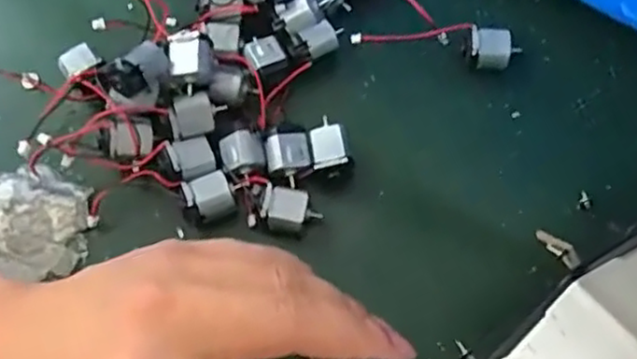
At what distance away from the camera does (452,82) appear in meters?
0.337

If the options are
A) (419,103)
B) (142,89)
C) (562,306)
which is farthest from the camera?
(419,103)

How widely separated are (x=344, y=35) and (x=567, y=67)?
0.368 feet

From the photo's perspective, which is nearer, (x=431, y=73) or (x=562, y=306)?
(x=562, y=306)

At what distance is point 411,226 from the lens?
32.0cm

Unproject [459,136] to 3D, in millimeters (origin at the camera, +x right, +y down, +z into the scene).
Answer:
(67, -21, 329)

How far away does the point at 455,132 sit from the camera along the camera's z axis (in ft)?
1.083

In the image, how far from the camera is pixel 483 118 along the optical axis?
1.088ft

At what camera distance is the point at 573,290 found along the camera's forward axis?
0.226 m

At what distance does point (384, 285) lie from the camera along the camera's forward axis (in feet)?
1.048

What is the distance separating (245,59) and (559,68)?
155mm

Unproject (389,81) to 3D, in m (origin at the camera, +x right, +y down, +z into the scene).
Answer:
(0.035, -0.048, 0.339)

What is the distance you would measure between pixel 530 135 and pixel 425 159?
0.173ft

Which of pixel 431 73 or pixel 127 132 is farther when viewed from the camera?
pixel 431 73

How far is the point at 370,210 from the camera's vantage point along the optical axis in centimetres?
32.0

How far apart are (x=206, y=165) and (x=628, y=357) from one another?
183 mm

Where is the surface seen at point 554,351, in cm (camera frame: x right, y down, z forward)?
(7.4, 5.4, 22.0)

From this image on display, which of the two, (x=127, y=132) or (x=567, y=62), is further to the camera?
(x=567, y=62)

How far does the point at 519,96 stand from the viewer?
335mm

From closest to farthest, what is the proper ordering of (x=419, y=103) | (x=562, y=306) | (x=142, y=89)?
(x=562, y=306), (x=142, y=89), (x=419, y=103)

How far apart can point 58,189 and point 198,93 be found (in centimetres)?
7.8

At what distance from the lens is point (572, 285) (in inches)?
8.87

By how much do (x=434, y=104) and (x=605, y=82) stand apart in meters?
0.086
